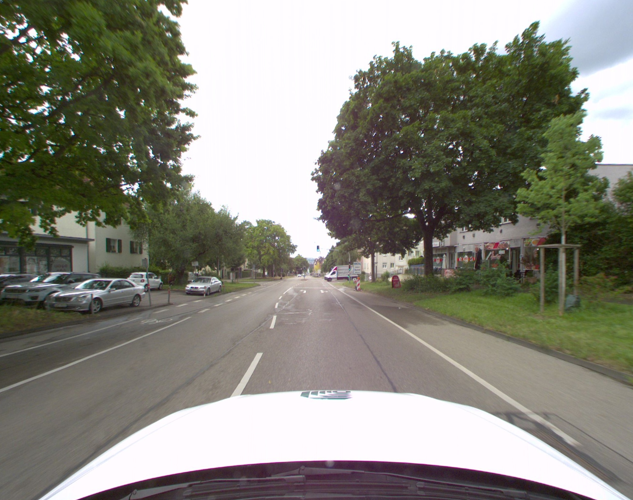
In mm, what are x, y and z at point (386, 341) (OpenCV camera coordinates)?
(1637, 2097, 6939)

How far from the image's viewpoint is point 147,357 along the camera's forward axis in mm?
5926

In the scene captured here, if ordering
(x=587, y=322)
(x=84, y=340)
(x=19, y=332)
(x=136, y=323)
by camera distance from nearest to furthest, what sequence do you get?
(x=587, y=322) → (x=84, y=340) → (x=19, y=332) → (x=136, y=323)

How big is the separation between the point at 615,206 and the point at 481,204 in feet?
17.7

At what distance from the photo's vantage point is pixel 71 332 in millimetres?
9161

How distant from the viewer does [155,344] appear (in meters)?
7.11

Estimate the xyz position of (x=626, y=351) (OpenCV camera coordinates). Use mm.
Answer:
(4764, 1537, 4523)

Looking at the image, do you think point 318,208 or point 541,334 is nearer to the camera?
point 541,334

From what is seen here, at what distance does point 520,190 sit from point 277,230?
217ft

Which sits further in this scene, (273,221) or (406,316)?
(273,221)

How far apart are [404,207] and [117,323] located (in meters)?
14.6

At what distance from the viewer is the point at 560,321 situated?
7215 millimetres

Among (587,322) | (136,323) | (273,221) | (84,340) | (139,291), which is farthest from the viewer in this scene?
(273,221)

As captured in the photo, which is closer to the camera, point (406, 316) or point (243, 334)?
point (243, 334)

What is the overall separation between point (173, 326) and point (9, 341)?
386cm

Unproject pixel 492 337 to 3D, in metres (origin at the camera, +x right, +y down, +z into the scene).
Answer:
(4.27, 2.09, 7.22)

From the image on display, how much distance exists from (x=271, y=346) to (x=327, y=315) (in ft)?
18.5

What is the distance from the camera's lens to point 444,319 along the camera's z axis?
10.5 m

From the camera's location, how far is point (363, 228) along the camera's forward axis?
26.0 meters

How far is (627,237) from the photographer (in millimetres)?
11053

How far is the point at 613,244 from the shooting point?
1189 cm

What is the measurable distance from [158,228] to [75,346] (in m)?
22.8

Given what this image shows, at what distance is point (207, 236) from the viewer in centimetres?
2885
